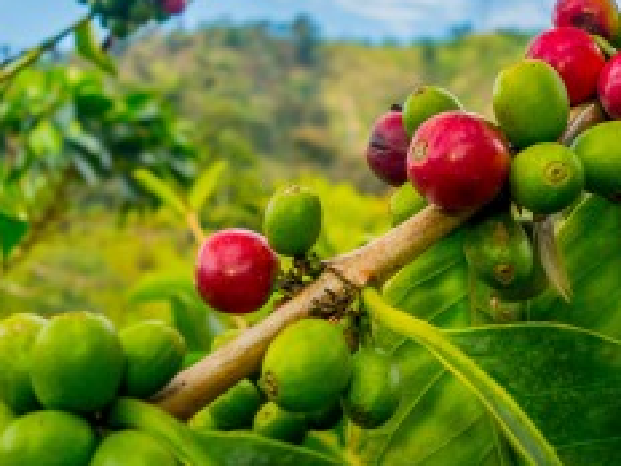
Determine whether the ripe coffee berry at 459,162 or the green leaf at 603,282 is closer to the camera. The ripe coffee berry.
Depth to the coffee cherry cluster at 309,386, please. A rough figure will do. 0.24 m.
Tell me how far it is between the green leaf at 603,282 and the coffee cherry cluster at 309,386. A rough figure will do. 0.10 m.
